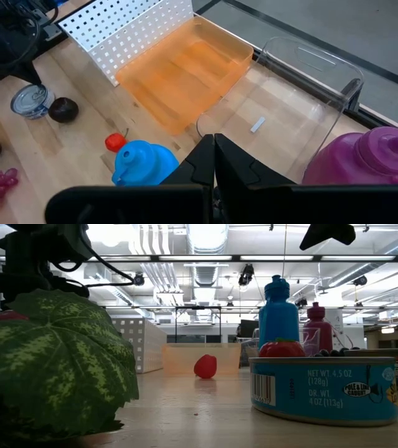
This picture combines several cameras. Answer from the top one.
Cam view up-or-down from the gripper axis for the magenta bottle at (357,161) - Down
the magenta bottle at (357,161) lateral offset relative to the gripper - Right 16.1 cm
approach-axis distance from fingertips to the magenta bottle at (357,161) - 8.8 cm
